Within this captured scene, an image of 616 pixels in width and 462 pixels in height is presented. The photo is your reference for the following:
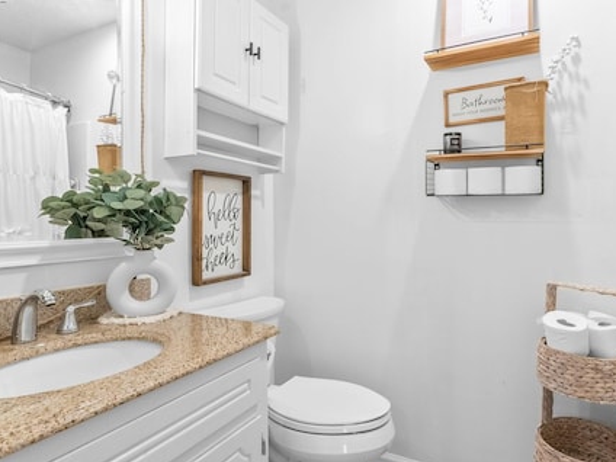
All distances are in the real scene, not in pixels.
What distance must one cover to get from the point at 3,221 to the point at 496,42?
68.7 inches

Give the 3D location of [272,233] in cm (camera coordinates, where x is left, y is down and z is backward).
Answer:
(18, 1, -218)

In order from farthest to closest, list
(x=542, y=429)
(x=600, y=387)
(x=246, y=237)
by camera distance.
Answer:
(x=246, y=237) → (x=542, y=429) → (x=600, y=387)

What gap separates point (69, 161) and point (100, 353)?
1.98 ft

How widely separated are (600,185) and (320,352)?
4.68 ft

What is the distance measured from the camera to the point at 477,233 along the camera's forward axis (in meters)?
1.65

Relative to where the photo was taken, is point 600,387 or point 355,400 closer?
point 600,387

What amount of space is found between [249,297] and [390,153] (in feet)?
3.17

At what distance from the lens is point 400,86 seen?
1812 mm

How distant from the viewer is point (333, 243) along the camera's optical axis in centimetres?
201

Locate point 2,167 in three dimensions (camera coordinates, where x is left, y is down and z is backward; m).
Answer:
(0.83, -0.17, -1.21)

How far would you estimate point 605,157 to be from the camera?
1382 mm

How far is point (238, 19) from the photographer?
1.67 meters

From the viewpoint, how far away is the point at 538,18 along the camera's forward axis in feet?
4.94

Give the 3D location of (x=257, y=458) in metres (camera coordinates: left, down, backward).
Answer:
(0.13, 0.64, -1.17)

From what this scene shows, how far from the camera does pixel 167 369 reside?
917mm

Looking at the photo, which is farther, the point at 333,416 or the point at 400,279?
the point at 400,279

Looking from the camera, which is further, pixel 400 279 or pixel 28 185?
pixel 400 279

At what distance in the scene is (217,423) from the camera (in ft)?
3.38

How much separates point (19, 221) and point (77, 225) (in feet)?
0.49

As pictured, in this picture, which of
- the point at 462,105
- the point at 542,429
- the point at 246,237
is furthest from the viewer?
the point at 246,237

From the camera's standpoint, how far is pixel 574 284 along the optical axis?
142cm

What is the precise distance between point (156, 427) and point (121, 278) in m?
0.59
